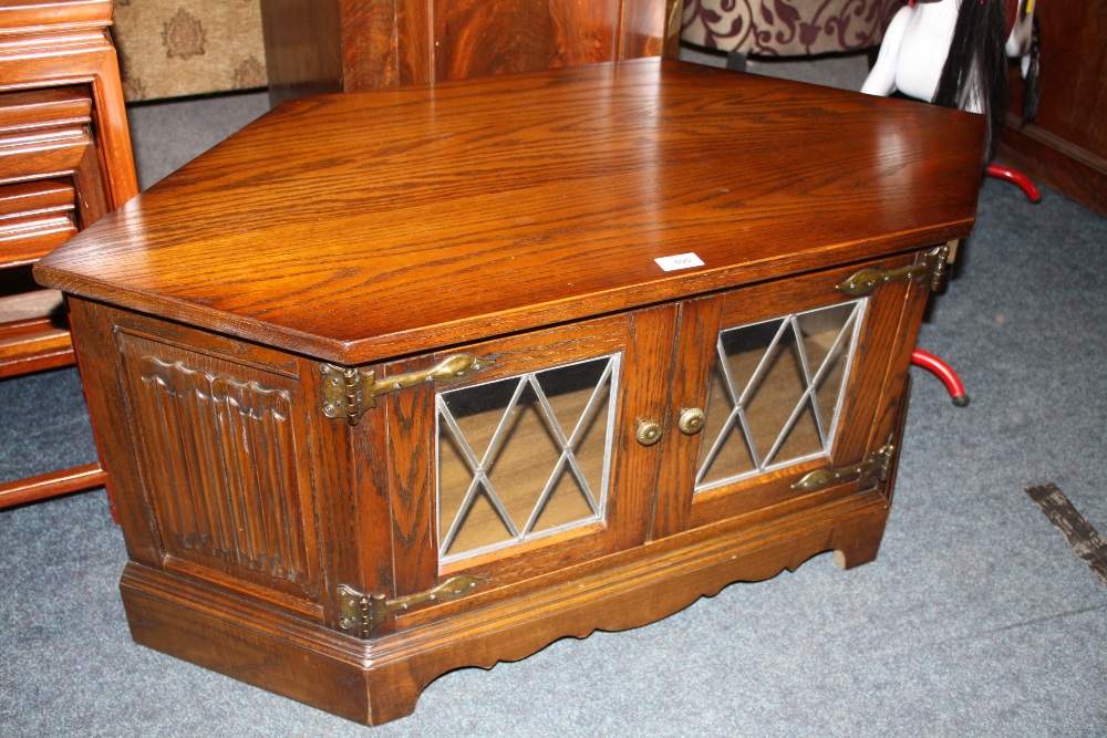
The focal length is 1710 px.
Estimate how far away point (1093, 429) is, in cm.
263.1
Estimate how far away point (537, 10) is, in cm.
239.3
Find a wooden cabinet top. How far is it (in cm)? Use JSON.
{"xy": [520, 206], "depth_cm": 199.8}
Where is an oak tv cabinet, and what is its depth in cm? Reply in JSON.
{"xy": [507, 365], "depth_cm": 187.2}
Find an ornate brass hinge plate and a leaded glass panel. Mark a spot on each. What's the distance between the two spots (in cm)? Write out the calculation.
Ornate brass hinge plate: pixel (368, 387), depth ≈ 180.4 cm
Leaded glass panel: pixel (524, 456), depth ≈ 198.2 cm
Gap across the image ≈ 18.1 cm
Depth gap = 198.2 - 180.4 = 17.8 cm
Straight-line distance = √(gap across the image² + depth gap²) = √(18.1² + 17.8²) = 25.4 cm
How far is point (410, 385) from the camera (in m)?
1.825
